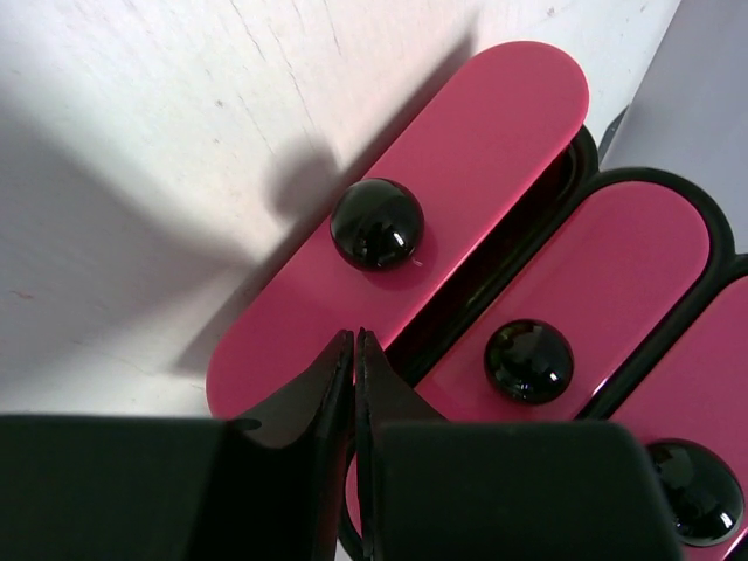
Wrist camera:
### Check whether the end effector's approach axis comes within 5 cm of the round black knob @ <378, 215>. (yes/no)
Yes.

### Sideways distance, fingertips to the black ball @ <703, 490>? A rough figure will do.
Right 10 cm.

